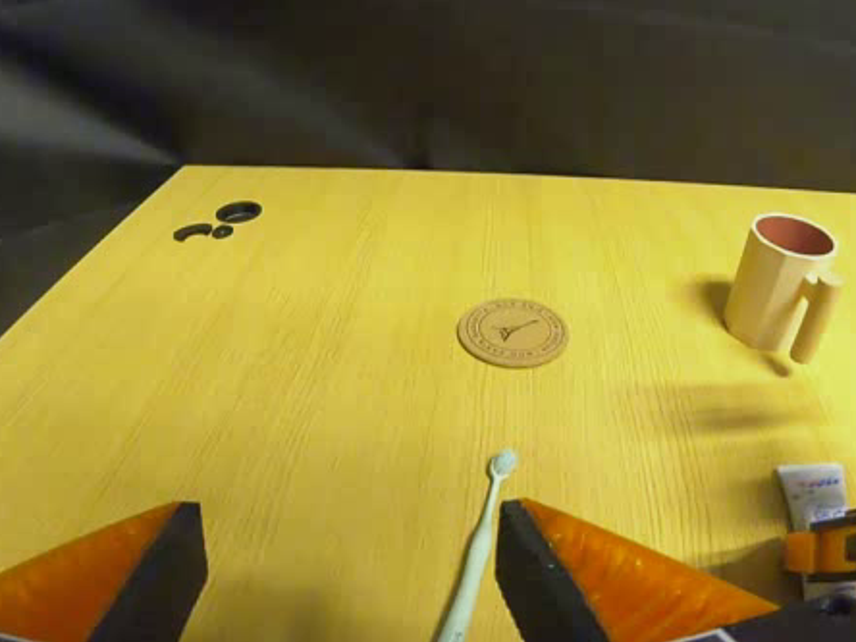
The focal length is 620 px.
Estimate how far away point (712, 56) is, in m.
0.581
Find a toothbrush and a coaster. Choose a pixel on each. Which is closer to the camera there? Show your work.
Toothbrush: pixel (471, 573), depth ≈ 28.1 cm
Coaster: pixel (511, 332), depth ≈ 47.9 cm
Comparison: 28.1 < 47.9
Closer: toothbrush
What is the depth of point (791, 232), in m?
0.425
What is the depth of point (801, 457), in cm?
31.4
